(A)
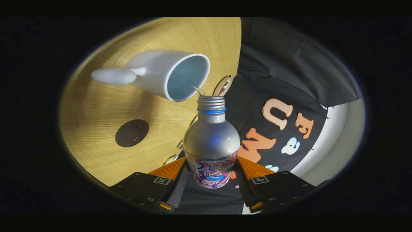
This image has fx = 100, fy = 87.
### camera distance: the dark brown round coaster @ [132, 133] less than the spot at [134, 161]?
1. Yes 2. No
1.

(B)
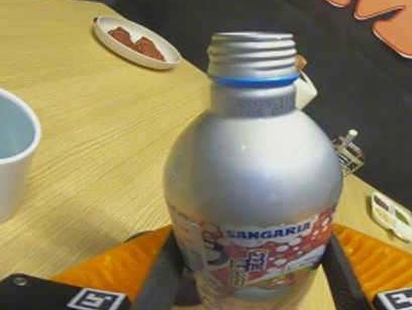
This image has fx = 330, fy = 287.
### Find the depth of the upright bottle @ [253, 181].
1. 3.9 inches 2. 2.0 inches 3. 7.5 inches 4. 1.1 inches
1.

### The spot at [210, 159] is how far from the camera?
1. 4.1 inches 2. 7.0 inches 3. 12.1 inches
1.

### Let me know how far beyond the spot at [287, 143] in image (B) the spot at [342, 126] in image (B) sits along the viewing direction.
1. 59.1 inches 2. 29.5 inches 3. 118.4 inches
2.

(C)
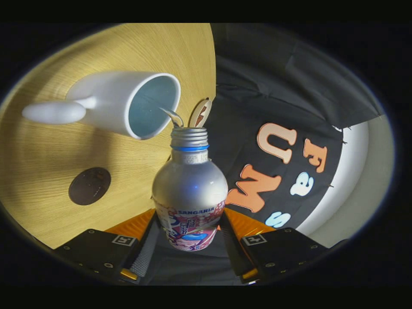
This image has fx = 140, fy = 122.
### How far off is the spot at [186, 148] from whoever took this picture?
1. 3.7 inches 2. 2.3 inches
1.

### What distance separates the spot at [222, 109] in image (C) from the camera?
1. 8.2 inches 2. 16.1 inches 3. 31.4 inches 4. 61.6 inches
3.

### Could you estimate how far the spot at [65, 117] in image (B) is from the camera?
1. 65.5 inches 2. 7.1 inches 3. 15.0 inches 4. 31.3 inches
3.

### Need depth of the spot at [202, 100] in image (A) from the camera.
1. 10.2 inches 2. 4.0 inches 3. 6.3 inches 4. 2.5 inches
2.

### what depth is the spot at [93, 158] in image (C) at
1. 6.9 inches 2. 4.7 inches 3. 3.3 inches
1.

